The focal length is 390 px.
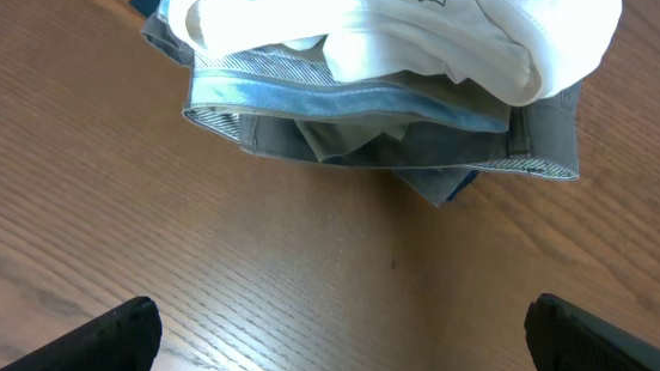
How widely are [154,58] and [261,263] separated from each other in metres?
0.17

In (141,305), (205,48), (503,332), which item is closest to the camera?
(141,305)

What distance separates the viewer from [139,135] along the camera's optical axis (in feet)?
0.95

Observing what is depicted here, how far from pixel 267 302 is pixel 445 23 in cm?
21.3

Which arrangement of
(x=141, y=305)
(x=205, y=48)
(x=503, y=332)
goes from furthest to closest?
(x=503, y=332) → (x=205, y=48) → (x=141, y=305)

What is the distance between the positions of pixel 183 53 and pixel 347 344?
22.7 centimetres

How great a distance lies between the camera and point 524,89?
0.19 m

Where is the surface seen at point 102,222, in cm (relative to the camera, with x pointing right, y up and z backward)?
(-16.2, -2.6, -28.1)

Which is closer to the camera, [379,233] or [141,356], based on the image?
[141,356]

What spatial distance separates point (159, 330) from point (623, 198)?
34.1 centimetres

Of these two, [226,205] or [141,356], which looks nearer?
[141,356]

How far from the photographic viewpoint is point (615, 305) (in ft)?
0.95

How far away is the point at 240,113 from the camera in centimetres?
21.7

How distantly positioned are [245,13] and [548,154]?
17.3 centimetres

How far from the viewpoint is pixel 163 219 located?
0.28 metres

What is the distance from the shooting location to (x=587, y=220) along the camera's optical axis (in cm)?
29.5

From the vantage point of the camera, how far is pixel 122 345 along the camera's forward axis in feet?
0.27

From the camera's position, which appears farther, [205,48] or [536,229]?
[536,229]

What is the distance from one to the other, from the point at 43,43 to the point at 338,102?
0.24m

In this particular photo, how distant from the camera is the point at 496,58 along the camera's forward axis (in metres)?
0.19

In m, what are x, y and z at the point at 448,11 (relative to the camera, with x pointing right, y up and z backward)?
(0.056, 0.082, -0.178)

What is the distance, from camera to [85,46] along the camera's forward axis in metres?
0.29

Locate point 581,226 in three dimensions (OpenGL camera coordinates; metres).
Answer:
(0.196, -0.032, -0.294)
